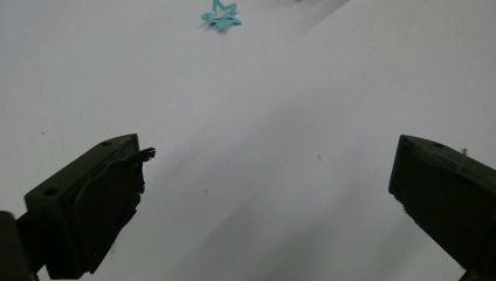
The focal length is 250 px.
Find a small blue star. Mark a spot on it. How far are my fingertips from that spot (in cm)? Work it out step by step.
Where the fingertips would meet: at (269, 157), depth ≈ 11.4 cm
Small blue star: at (219, 20), depth ≈ 19.7 cm
Ahead = object depth - fingertip depth = 19.7 - 11.4 = 8.3 cm
Right of the fingertips ≈ -3.2 cm
Down from the fingertips ≈ -10.1 cm
Straight-line distance = √(ahead² + right² + down²) = √(8.3² + (-3.2)² + (-10.1)²) = 13.5 cm
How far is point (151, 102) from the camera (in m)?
0.170
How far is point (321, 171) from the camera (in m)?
0.139
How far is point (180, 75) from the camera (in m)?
0.178
